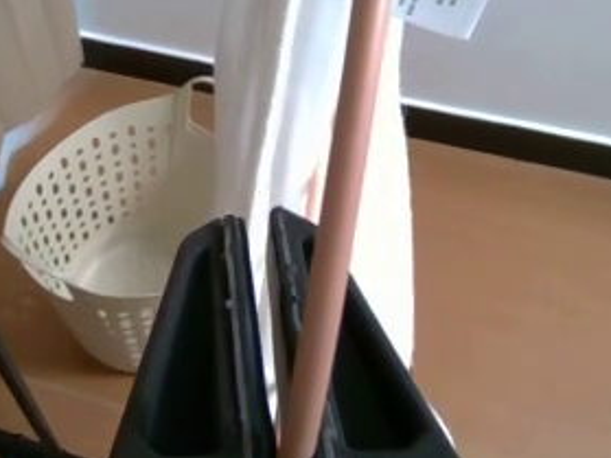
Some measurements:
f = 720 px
Find how much deeper the spot at pixel (585, 220) is than the spot at pixel (101, 314) in this image. Reply in plain English.
Close to 1.6ft.

The spot at pixel (97, 152) nearer to the lens than the spot at pixel (500, 187)?
Yes.

depth from camera for the spot at pixel (592, 211)
Reply in plain English.
Estimated at 5.0ft.

Is the separation between the spot at pixel (419, 73) and the camera under 2.6ft?
No.

Give the depth of the spot at pixel (581, 154) relative to the camera. Reply in plain English.
About 5.0ft from the camera.

